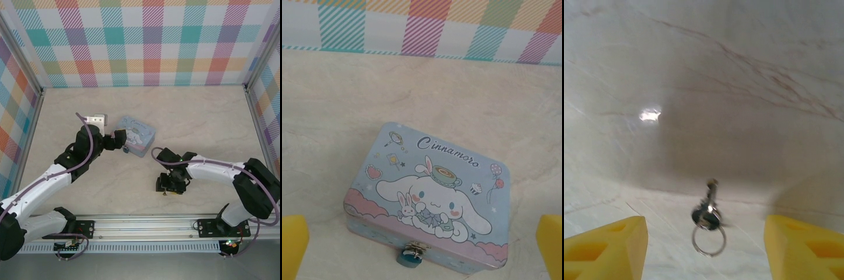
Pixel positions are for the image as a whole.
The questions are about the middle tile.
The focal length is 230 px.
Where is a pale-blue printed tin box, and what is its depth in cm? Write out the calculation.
Location: (435, 175)
Edge pixels: (359, 171), (508, 227)
Size in the image = sqrt((508 - 359)^2 + (227 - 171)^2) = 159 px
Actual size: about 17.2 cm
Depth = focal length * actual size / size in the image = 230 * 17.2 / 159 = 24.9 cm
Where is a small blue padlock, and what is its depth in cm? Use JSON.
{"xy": [409, 257], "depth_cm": 24.9}
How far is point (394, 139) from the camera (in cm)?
28.0
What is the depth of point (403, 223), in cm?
22.4
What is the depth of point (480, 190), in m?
0.266
